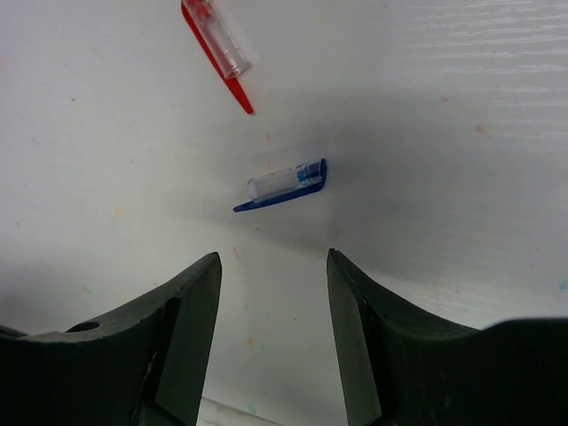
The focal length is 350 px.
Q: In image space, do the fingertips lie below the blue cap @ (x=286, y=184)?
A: Yes.
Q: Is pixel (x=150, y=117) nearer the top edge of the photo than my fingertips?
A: Yes.
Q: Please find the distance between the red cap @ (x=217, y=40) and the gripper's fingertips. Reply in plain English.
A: I'd put it at 3.6 in.
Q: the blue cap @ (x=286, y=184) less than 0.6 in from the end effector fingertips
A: no
